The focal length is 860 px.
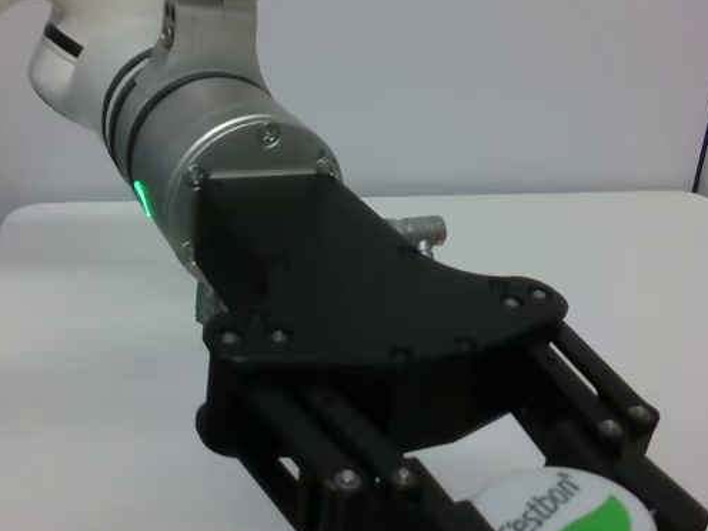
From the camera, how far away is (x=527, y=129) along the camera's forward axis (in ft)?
2.453

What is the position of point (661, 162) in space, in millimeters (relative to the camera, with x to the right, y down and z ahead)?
(273, -92, 781)

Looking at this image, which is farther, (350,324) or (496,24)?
(496,24)

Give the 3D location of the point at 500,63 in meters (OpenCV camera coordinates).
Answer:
(0.120, -0.166, 0.715)

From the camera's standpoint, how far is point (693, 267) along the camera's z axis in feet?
2.142

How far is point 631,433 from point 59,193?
62.3 cm

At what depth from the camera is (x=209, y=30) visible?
286 millimetres

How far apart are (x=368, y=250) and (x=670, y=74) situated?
1.982 feet

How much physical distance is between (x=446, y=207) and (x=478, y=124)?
79 millimetres

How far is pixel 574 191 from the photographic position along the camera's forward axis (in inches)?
30.91

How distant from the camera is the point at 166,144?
26.6 centimetres

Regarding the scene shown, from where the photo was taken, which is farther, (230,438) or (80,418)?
(80,418)

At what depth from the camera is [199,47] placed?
0.287 metres

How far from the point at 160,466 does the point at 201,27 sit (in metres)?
0.245

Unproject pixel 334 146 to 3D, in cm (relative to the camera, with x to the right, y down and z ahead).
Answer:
(-1.6, -10.2, 73.5)

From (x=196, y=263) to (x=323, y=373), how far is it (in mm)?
99

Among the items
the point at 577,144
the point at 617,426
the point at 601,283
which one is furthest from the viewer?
the point at 577,144

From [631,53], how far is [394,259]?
1.908 feet

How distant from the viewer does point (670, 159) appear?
2.563 ft

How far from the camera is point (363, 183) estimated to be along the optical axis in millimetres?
756

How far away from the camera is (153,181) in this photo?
10.53 inches

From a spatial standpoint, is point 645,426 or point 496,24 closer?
point 645,426

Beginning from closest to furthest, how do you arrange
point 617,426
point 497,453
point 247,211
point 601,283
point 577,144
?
point 617,426 → point 247,211 → point 497,453 → point 601,283 → point 577,144
